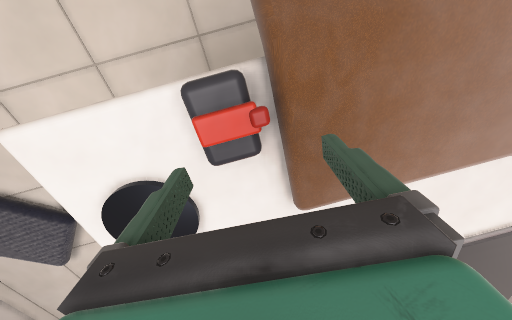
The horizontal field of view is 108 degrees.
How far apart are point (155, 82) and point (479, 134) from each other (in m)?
1.13

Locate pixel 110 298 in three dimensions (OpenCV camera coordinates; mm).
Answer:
(-42, 40, 54)

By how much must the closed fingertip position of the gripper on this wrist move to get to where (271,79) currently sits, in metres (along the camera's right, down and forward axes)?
(0.024, -0.117, 0.114)

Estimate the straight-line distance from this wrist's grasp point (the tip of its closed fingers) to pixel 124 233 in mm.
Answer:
94

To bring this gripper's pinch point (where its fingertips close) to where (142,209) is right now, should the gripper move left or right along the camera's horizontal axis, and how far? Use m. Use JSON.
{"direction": "left", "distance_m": 0.066}

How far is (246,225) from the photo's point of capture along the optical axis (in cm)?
6.5

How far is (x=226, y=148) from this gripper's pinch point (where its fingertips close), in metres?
0.14

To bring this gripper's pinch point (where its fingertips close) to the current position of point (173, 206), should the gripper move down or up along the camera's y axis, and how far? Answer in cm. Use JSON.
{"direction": "down", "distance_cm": 2.9}

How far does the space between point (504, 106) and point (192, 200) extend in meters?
0.57

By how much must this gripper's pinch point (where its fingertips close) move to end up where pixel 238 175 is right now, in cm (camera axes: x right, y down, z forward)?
(-3.2, 2.8, 21.2)

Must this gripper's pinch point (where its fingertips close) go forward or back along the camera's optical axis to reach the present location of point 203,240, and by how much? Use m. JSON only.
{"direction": "back", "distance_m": 0.089}

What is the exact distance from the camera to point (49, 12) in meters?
0.77

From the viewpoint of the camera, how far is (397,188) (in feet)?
0.26

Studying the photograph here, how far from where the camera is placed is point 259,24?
0.25m

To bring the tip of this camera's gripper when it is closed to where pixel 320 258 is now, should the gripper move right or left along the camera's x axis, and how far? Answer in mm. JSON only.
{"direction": "right", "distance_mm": 19}

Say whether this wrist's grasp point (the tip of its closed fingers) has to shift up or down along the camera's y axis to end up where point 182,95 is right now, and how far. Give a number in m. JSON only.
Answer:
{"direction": "up", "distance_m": 0.086}

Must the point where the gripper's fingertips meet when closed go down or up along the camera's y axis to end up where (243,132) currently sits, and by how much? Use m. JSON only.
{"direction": "up", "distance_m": 0.040}

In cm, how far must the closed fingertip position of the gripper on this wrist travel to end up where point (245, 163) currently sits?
20.3

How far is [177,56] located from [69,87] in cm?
54.1

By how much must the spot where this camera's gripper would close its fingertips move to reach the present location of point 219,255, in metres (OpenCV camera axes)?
(-0.009, 0.028, -0.095)
